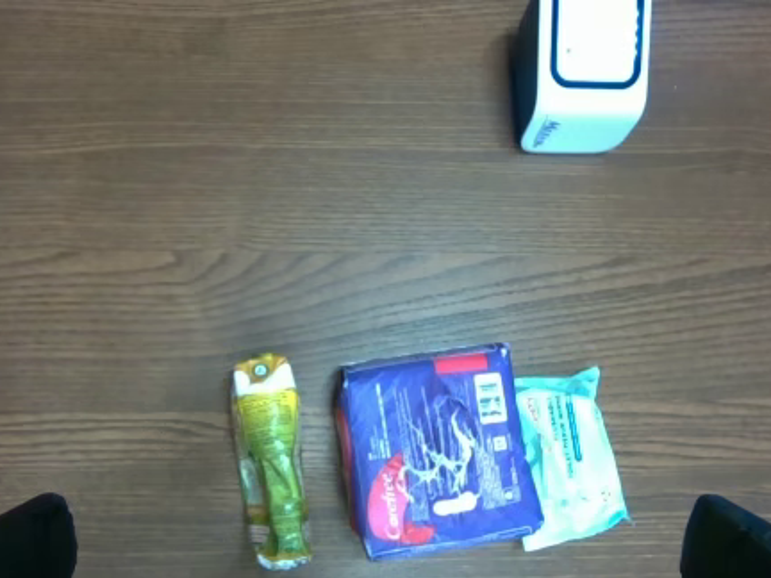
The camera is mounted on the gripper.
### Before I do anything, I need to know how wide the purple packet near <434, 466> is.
12.1 centimetres

